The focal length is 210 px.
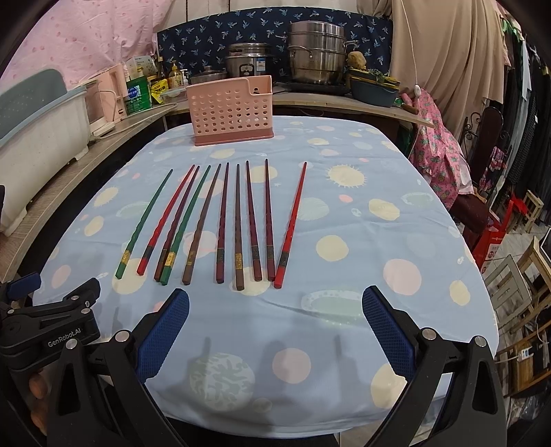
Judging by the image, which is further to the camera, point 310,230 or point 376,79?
point 376,79

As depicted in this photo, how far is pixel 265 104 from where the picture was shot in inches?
15.78

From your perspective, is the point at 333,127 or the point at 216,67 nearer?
the point at 333,127

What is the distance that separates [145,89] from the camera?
632 millimetres

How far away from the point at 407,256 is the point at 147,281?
29.2cm

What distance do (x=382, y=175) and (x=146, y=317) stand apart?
1.246 ft

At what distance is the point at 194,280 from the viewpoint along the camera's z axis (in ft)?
0.66

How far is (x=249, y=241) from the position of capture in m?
0.24

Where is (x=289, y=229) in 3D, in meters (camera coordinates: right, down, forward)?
(0.014, -0.002, 0.245)

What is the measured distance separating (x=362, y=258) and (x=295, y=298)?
0.279 feet

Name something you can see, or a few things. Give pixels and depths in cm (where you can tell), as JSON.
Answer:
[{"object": "bright red chopstick", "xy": [292, 224], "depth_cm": 25.0}, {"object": "red box", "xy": [496, 241]}, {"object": "pink perforated utensil basket", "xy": [231, 110], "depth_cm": 40.0}]

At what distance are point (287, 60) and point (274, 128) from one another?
908 millimetres

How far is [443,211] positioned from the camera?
265mm

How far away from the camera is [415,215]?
0.847 ft

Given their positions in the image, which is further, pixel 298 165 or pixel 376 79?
pixel 376 79

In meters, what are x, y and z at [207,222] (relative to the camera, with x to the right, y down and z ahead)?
(-0.088, -0.010, 0.258)

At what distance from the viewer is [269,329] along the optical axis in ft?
0.54

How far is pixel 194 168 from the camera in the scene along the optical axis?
36.1cm
